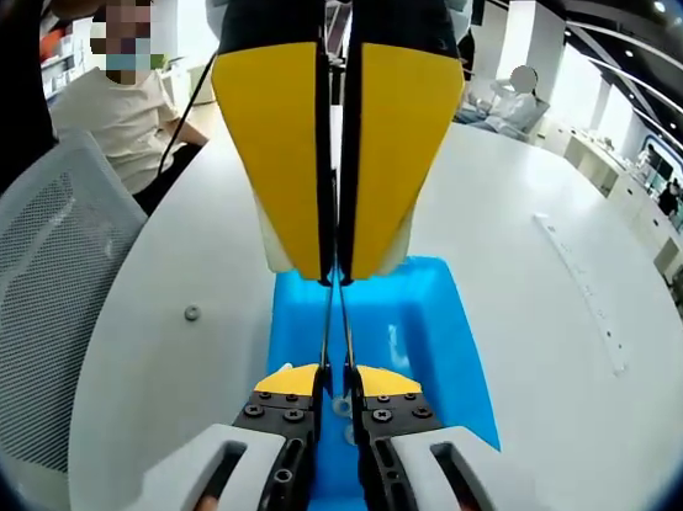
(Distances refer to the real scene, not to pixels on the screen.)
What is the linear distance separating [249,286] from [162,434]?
0.488 ft

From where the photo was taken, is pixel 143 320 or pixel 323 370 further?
pixel 143 320

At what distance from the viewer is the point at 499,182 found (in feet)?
1.34

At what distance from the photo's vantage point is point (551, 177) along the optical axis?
1.641 ft

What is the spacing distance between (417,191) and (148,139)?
0.91 meters

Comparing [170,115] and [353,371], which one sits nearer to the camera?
[353,371]

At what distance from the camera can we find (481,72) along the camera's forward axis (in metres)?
2.72

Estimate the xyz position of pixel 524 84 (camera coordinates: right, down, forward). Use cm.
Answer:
(141.3, -130.6, 130.0)

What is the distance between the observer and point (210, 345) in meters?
0.17

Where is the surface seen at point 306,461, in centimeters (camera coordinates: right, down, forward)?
(-0.9, 5.4, 5.2)

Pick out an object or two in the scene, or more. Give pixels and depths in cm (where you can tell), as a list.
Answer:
- thin metal tweezers [327, 326]
- blue container [424, 331]: 19.2 cm

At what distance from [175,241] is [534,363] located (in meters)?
0.39

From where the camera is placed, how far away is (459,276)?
24.6cm

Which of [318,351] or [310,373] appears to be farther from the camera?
[318,351]

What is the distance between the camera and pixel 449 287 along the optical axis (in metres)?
0.17

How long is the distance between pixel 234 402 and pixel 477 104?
328.5cm

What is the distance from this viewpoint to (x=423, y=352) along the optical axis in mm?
183

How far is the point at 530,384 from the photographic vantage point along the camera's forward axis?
16.4cm
